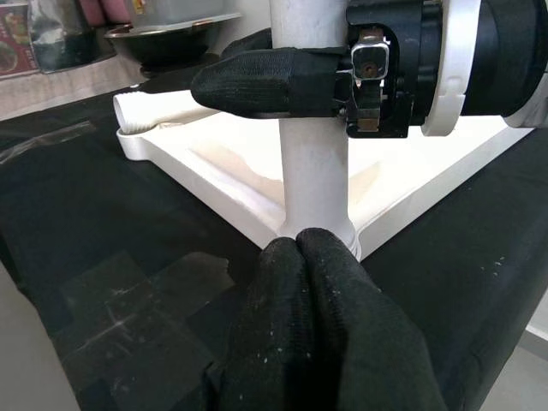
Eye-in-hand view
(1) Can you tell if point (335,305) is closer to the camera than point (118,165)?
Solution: Yes.
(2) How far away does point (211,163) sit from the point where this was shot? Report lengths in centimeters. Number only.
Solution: 31
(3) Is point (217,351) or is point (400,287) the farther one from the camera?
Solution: point (400,287)
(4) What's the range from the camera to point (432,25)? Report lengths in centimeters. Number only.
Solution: 12
